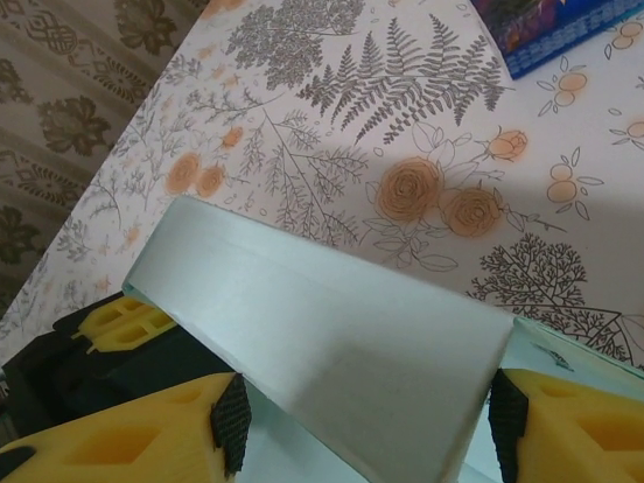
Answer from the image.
Need depth of the paper box at (369, 364) from the camera. Round it.
Roughly 0.09 metres.
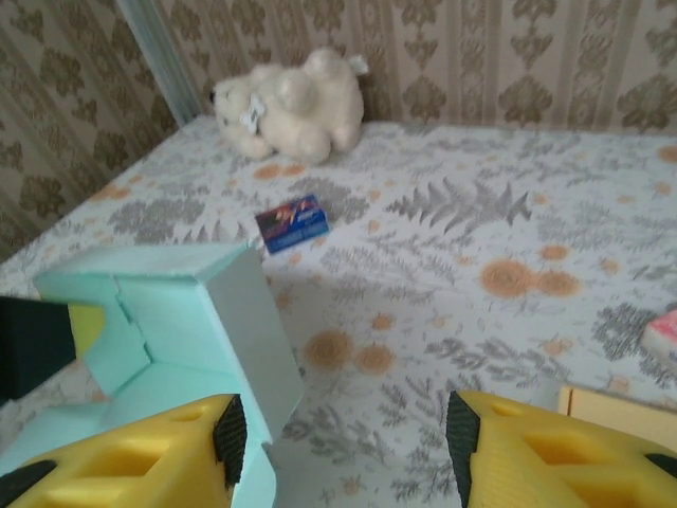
Need depth of the pink tissue packet at (659, 339) from the camera. Round it.
Roughly 0.28 metres.
